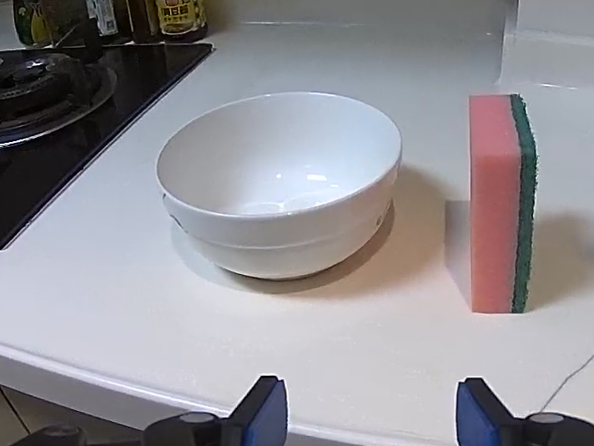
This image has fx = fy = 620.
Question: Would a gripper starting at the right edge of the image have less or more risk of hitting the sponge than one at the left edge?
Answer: More.

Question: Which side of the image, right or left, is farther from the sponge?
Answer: Left.

